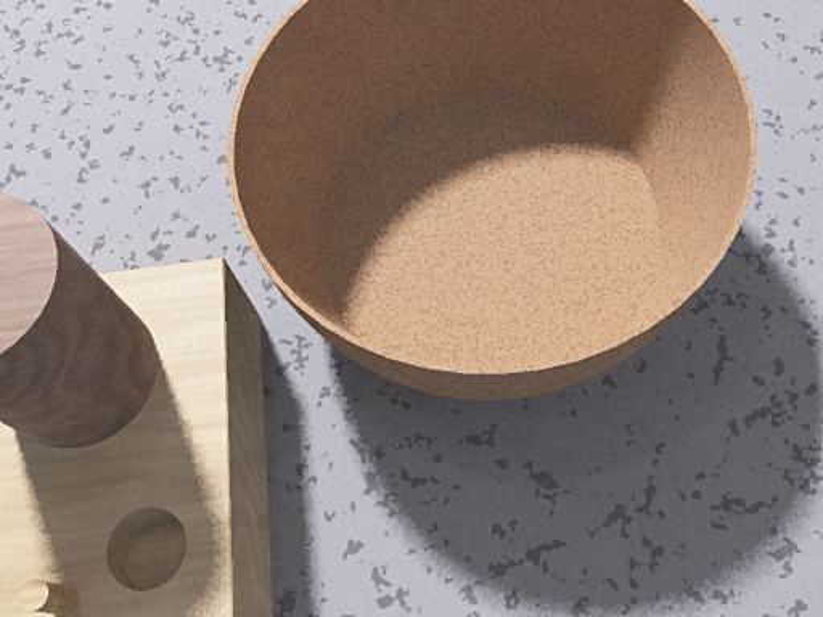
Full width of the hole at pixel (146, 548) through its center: 2.2 cm
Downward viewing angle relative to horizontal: 66 deg
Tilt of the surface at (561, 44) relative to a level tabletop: 74 deg
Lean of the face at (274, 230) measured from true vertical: 13 deg
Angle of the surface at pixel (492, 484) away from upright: 90 deg
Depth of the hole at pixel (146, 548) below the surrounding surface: 1.3 cm
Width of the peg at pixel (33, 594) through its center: 0.7 cm
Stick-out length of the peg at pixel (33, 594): 1.8 cm
